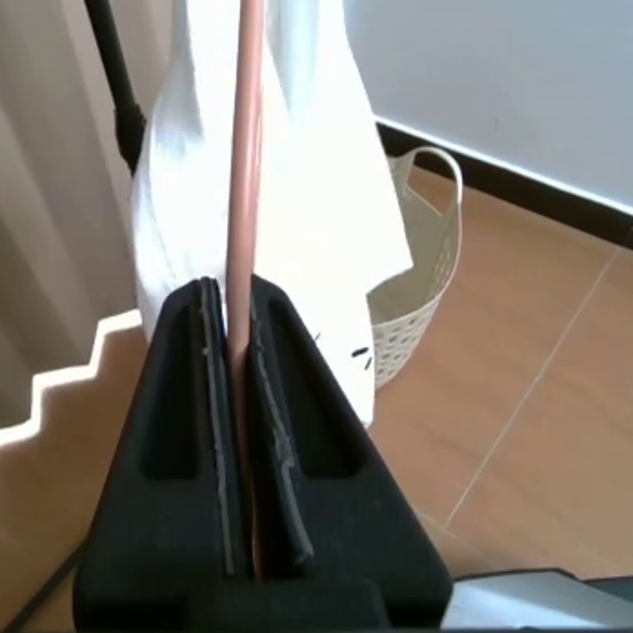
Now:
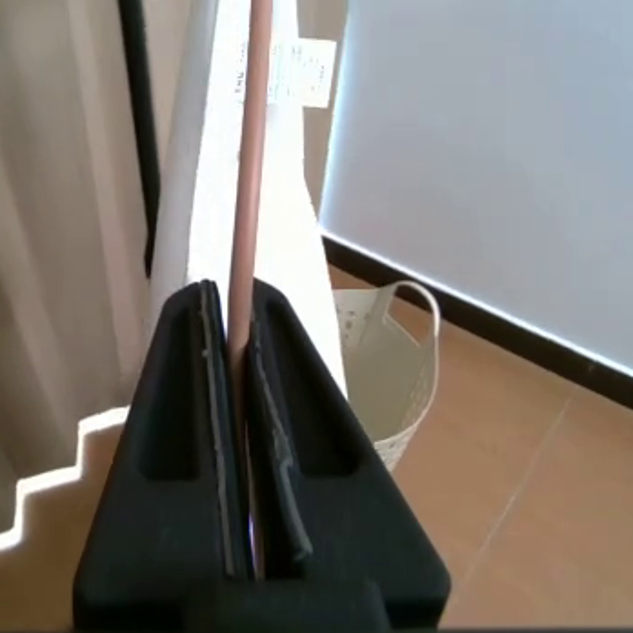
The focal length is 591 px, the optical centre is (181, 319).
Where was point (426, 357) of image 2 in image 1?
[449, 227]
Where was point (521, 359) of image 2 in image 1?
[557, 223]
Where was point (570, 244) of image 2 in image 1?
[615, 86]
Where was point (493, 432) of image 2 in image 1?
[525, 301]
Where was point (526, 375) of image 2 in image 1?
[563, 240]
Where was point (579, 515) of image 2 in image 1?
[614, 381]
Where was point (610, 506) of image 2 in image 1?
out of view
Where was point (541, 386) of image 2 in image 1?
[578, 250]
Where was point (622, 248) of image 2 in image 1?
out of view
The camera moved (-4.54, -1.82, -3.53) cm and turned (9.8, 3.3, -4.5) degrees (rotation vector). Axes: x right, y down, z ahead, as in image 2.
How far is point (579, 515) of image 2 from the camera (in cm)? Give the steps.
In image 1: (614, 381)
Lens distortion: too large to triangulate
Estimated depth ≈ 116.0 cm
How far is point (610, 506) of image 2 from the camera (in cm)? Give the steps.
In image 1: out of view, so can't triangulate
Estimated depth ≈ 116.3 cm
